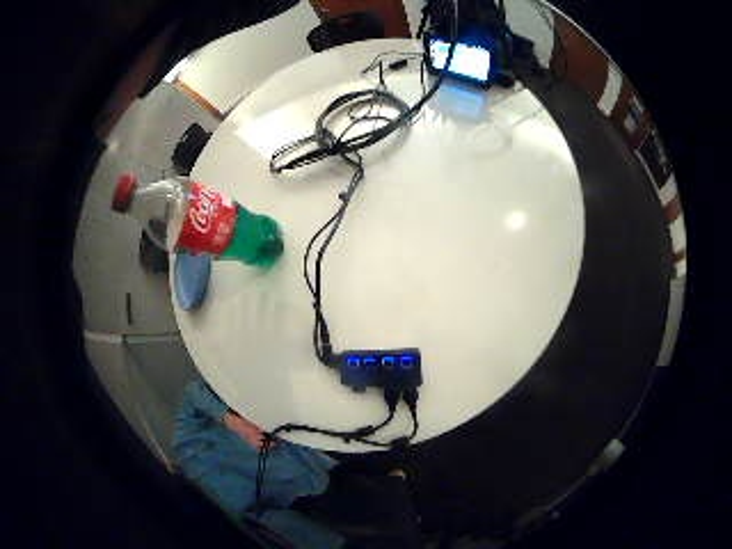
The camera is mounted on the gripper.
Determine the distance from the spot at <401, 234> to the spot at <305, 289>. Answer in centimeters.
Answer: ~13.7 centimeters
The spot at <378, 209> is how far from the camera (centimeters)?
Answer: ~20.2 centimeters
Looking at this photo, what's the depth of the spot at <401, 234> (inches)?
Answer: ~7.4 inches
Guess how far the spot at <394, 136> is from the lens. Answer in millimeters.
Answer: ~213 millimeters
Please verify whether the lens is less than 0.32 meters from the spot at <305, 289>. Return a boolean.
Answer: True
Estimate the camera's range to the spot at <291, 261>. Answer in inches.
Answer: ~8.9 inches
